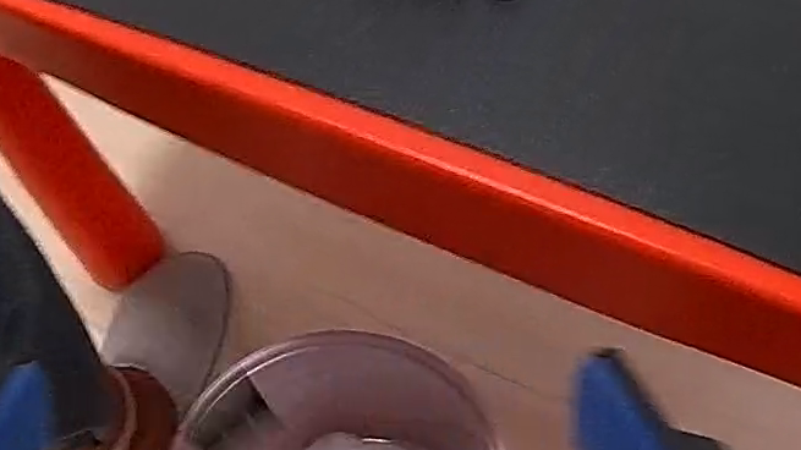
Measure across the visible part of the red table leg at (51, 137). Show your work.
Real span ≈ 6.7 cm
Edges: (10, 169), (76, 119)
Span in pixels = sqrt((76 - 10)^2 + (169 - 119)^2) = 83 px
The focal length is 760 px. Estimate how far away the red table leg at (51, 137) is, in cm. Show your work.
Depth = focal length * real span / span in pixels = 760 * 6.7 / 83 = 61.3 cm
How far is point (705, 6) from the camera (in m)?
0.22
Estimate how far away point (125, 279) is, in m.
0.72
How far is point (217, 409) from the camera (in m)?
0.46
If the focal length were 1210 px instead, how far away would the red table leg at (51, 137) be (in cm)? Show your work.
Depth = focal length * real span / span in pixels = 1210 * 6.7 / 83 = 97.7 cm
